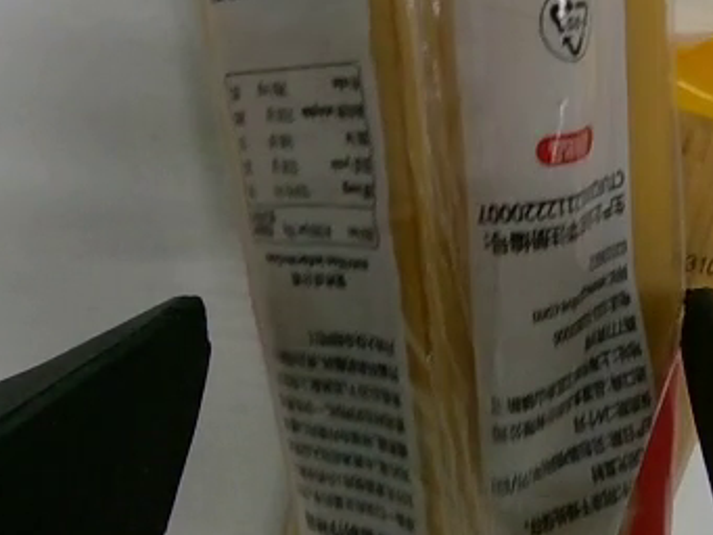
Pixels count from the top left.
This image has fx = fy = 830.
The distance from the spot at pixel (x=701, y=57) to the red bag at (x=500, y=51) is 6.2 cm.
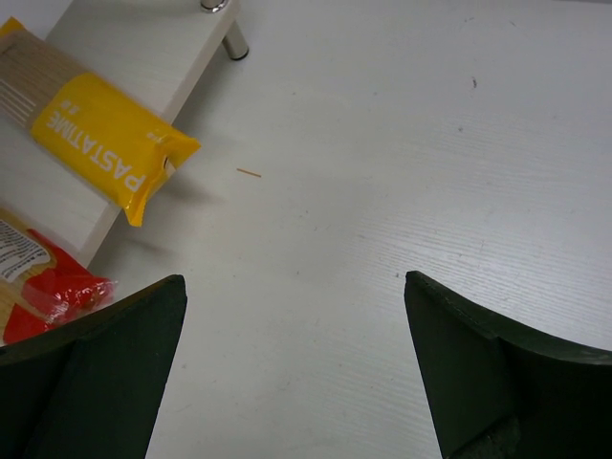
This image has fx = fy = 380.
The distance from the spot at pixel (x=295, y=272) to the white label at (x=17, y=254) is 21.9 cm.
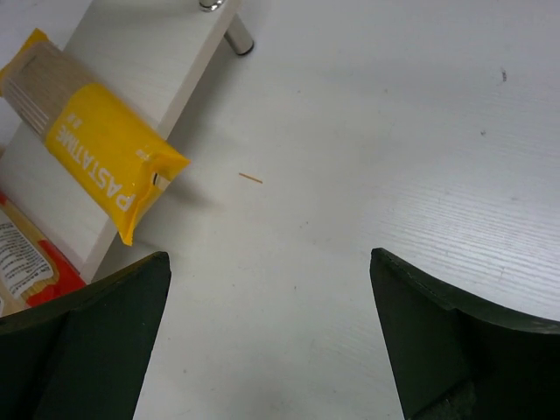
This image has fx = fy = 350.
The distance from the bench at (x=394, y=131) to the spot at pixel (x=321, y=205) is 9.2 cm.
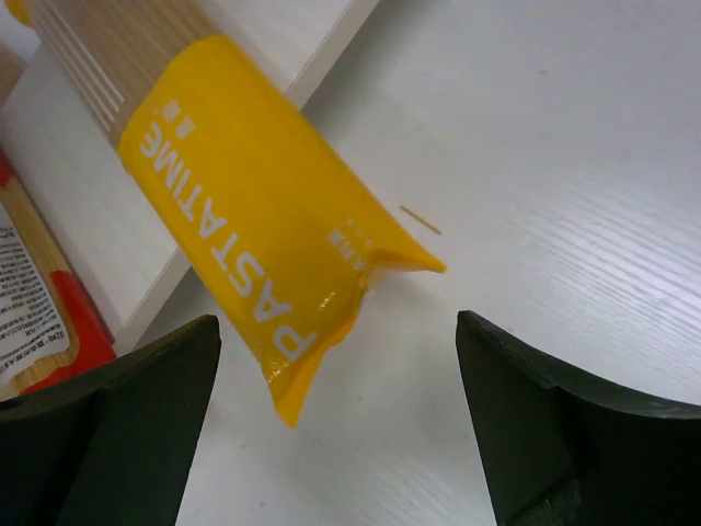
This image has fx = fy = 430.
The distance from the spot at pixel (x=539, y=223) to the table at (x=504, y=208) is 1.9 cm.
